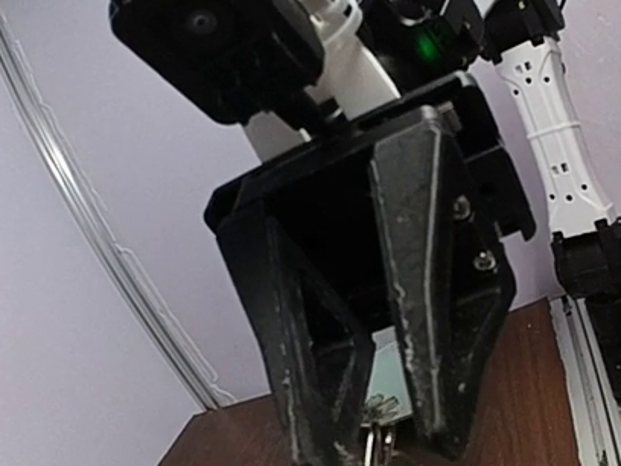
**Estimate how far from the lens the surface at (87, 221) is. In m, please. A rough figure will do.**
The surface at (87, 221) appears at a camera distance of 0.93 meters.

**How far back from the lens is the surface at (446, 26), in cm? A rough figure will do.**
From the lens, the surface at (446, 26) is about 24 centimeters away.

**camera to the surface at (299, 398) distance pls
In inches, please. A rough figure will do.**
The surface at (299, 398) appears at a camera distance of 4 inches.

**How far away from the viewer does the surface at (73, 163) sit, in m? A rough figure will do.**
Relative to the camera, the surface at (73, 163) sits at a depth of 0.92 meters.

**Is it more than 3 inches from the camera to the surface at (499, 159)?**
Yep.

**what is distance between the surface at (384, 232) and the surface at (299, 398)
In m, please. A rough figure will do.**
Going straight from the surface at (384, 232) to the surface at (299, 398) covers 0.04 meters.

